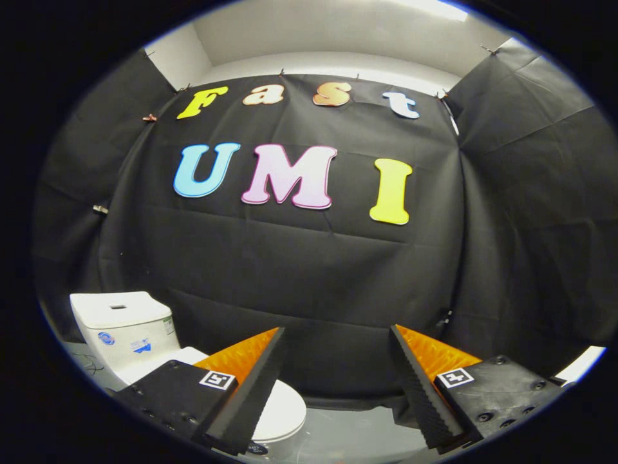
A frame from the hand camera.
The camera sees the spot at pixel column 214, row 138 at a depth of 89.7 cm.
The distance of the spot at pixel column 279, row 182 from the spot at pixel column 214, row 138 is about 49.9 cm.
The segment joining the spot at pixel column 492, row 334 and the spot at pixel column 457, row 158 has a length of 89.2 cm.
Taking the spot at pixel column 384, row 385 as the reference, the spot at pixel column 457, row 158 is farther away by 13.9 cm.
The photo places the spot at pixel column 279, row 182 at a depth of 80.7 cm.
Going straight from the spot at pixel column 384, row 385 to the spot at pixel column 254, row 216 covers 95.9 cm.
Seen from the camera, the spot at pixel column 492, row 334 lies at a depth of 45.9 cm.
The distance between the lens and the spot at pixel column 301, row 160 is 81.6 cm.
